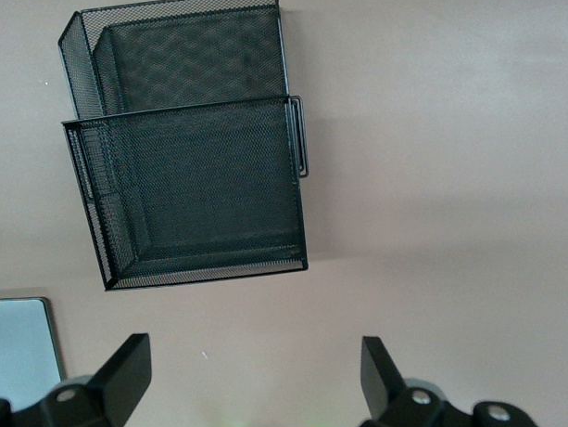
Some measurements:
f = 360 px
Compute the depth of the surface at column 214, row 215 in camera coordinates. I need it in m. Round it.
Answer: 0.55
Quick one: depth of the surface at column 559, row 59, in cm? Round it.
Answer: 51
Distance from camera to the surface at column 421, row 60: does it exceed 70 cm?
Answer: Nope
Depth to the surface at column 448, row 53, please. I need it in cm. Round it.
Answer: 51
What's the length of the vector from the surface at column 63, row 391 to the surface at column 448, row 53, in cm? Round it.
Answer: 57
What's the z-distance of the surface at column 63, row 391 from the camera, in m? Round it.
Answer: 0.11
